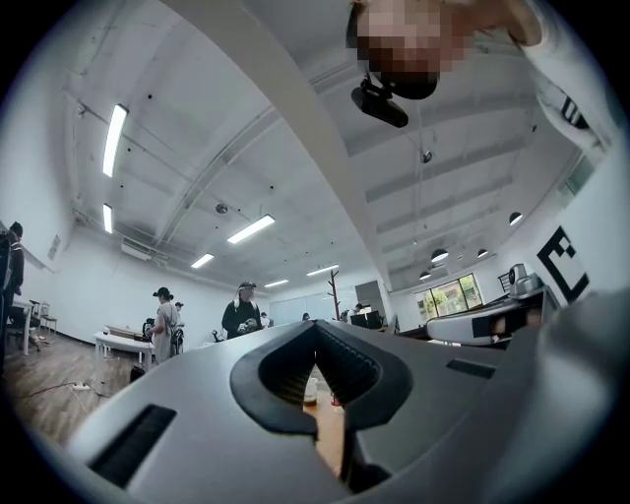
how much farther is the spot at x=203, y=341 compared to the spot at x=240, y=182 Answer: 5.0ft.
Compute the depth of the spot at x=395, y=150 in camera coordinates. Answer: 7.7ft.
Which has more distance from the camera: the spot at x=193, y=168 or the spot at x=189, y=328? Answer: The spot at x=189, y=328.
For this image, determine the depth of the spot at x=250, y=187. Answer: 9.1ft.
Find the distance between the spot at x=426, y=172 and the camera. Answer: 9.2ft.
